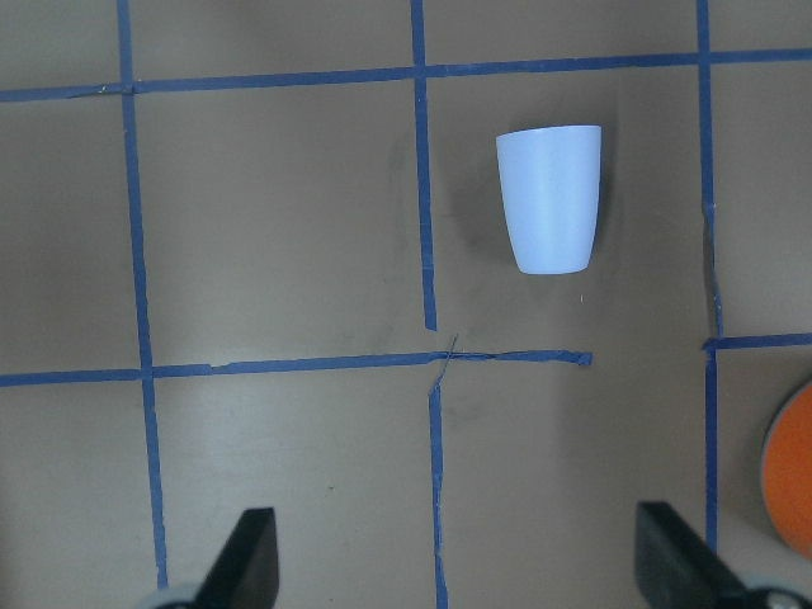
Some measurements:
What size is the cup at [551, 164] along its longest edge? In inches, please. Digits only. 4.2
